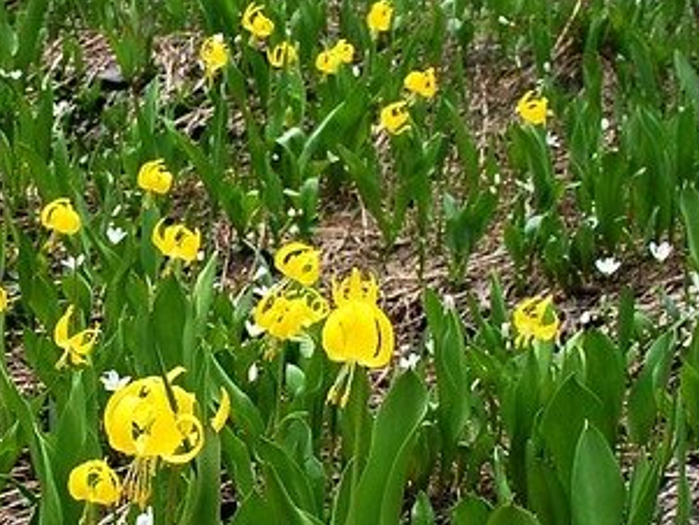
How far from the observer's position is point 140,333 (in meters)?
2.61

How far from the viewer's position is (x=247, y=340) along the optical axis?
9.73ft

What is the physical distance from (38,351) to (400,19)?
2.75m

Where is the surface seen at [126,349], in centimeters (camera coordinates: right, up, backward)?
(-43, -17, -268)

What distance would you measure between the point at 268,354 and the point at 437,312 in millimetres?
342

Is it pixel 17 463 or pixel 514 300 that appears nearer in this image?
pixel 17 463

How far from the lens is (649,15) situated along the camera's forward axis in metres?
5.25

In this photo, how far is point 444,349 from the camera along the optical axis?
261cm

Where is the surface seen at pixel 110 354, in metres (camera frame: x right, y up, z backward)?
(-0.46, -0.17, -2.68)

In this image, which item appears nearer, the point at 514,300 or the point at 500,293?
the point at 500,293

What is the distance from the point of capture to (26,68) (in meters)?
4.73

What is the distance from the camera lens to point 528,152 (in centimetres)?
394

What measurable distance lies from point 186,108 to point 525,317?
230 centimetres

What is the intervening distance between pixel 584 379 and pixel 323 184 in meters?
1.78

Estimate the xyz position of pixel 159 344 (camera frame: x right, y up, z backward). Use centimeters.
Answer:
(-35, -15, -261)

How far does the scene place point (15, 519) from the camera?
2.51 metres

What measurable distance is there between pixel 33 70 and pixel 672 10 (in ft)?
7.46

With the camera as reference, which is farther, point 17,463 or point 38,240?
point 38,240

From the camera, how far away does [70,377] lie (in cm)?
247

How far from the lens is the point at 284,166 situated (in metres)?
4.12

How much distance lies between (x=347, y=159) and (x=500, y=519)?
6.77 ft
